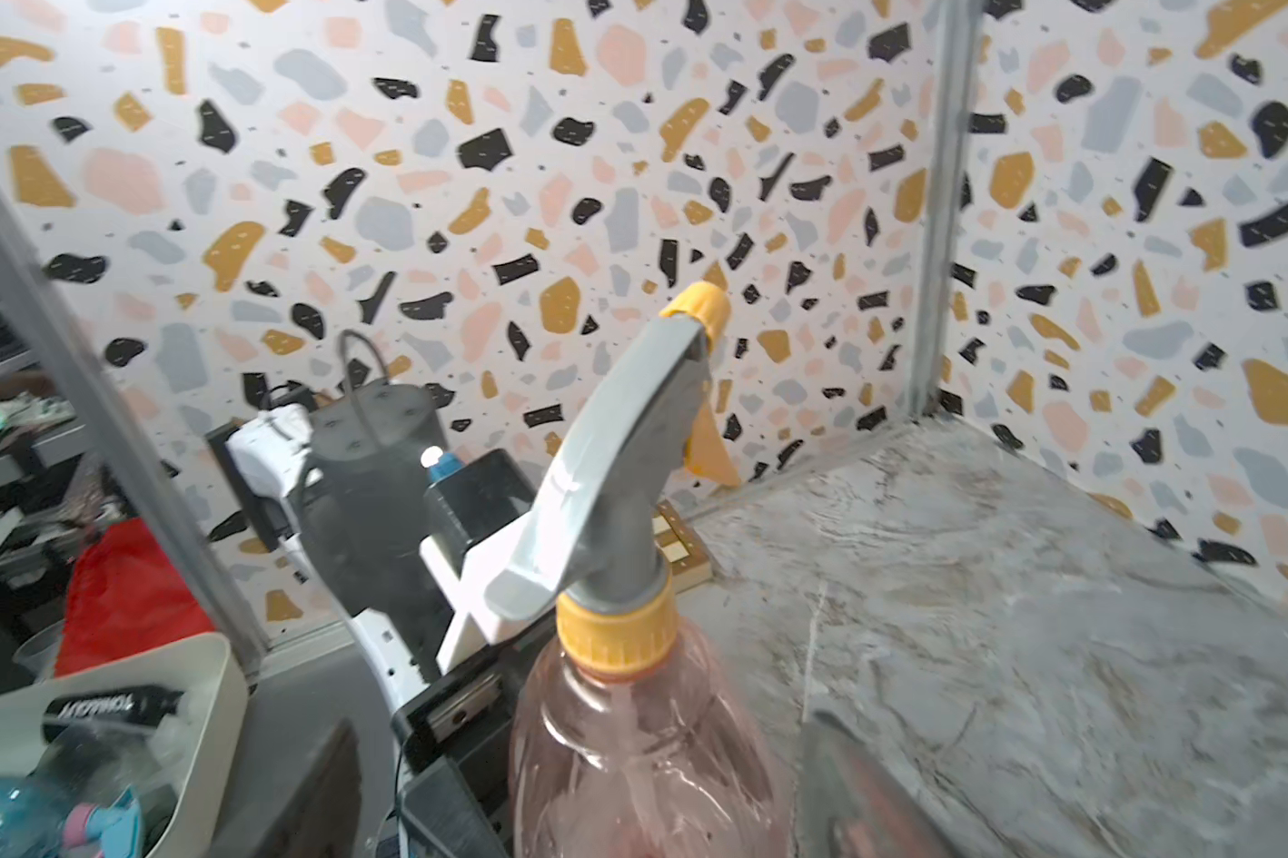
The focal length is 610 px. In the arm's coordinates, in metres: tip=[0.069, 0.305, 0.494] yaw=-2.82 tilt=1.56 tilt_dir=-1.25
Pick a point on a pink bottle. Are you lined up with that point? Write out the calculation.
Pink bottle: at (641, 803)
Where the gripper would land if it went straight down: below the picture
Offset right in the picture ≈ 0.003 m
Offset up in the picture ≈ 0.028 m
Picture right, in the arm's axes = (cos(yaw), sin(yaw)) = (cos(-2.82), sin(-2.82)) = (-0.949, -0.316)
Picture up, in the arm's axes = (-sin(yaw), cos(yaw)) = (0.316, -0.949)
Move = offset right · picture right + offset up · picture up = 0.003 · (-0.949, -0.316) + 0.028 · (0.316, -0.949) = (0.006, -0.028) m
New position = tip + move = (0.069, 0.305) + (0.006, -0.028) = (0.075, 0.277) m
Distance to move = √(0.006² + (-0.028)²) = 0.029 m
Lined up (within 0.02 m)? 0.029 ≥ 0.02, so no
